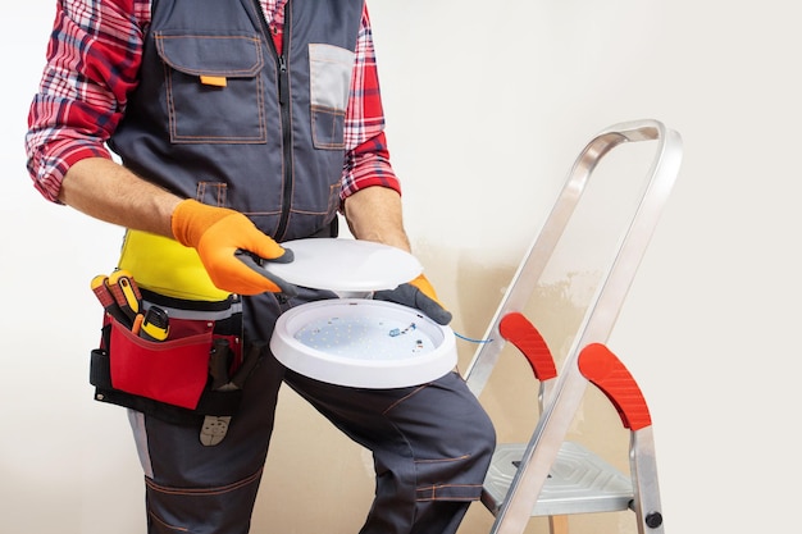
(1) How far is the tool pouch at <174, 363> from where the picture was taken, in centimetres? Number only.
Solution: 167.6
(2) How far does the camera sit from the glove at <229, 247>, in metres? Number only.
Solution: 1.481
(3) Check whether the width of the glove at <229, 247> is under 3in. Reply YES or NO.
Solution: NO
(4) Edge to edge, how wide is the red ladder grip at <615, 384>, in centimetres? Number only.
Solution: 5.0
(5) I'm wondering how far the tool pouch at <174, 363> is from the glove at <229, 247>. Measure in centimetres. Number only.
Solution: 28.1
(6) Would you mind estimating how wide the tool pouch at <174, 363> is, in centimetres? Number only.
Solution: 25.8
